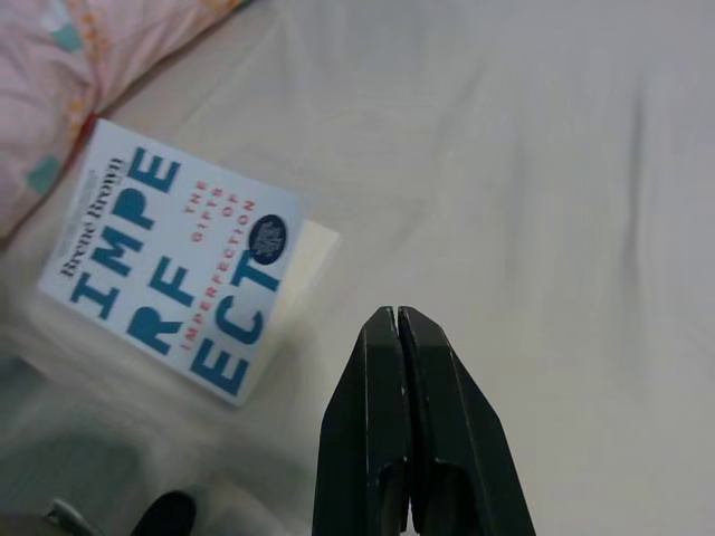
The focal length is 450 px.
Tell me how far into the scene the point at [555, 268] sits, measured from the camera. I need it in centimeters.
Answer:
Its depth is about 35.7 centimeters.
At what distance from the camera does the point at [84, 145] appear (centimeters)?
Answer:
Its depth is about 42.8 centimeters.
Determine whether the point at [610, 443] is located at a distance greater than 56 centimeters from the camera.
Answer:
no
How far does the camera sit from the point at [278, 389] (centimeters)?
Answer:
Roughly 30.6 centimeters.
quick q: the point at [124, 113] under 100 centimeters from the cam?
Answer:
yes
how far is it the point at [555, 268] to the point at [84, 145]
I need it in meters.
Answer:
Estimated: 0.443 meters.
